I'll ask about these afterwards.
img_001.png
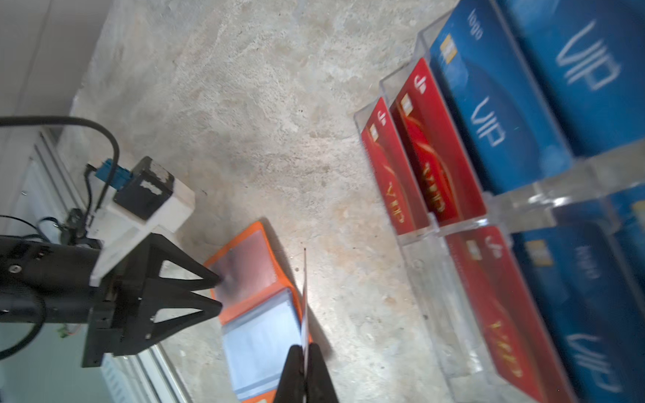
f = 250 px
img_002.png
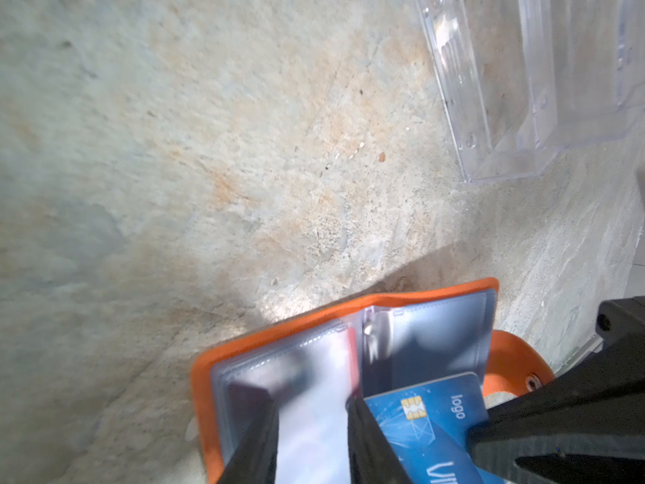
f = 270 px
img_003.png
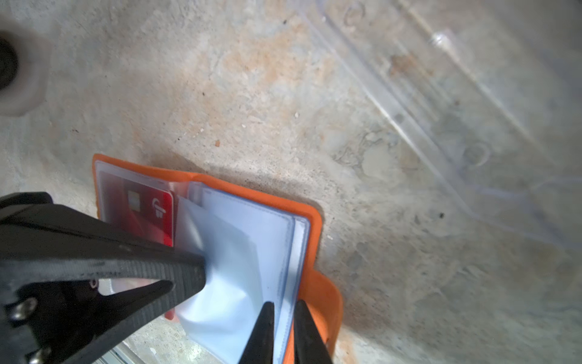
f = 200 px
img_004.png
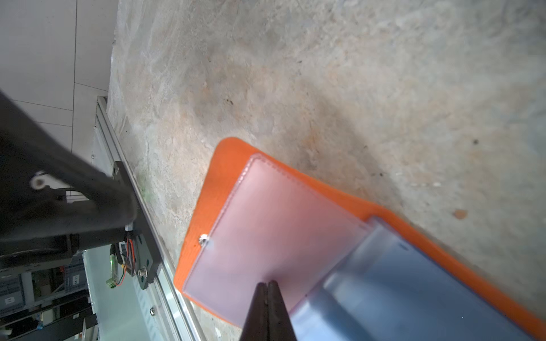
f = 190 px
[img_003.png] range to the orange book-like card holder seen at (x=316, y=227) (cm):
9.6
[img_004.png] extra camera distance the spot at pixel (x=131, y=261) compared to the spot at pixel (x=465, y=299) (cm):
20.6
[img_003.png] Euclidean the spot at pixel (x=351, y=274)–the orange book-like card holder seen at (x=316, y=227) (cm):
2.6
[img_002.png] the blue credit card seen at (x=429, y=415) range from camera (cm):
11.2
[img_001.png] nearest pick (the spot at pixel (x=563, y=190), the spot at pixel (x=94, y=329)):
spot at pixel (x=563, y=190)
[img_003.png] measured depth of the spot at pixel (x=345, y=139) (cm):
8.5
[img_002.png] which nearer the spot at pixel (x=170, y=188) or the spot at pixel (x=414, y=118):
spot at pixel (x=170, y=188)
